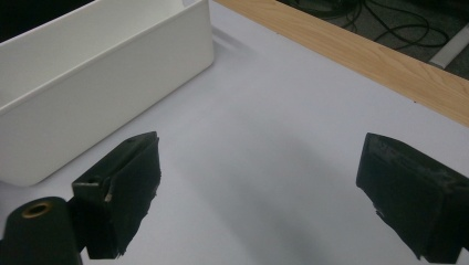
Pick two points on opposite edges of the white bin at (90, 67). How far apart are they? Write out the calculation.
Actual size ≈ 12.6 cm
Opposite edges: (55, 20), (125, 122)
Size in pixels = √((125 − 55)² + (122 − 20)²) = 124 px
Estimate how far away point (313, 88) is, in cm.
29.4
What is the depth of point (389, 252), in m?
0.190
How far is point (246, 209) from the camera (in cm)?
22.0
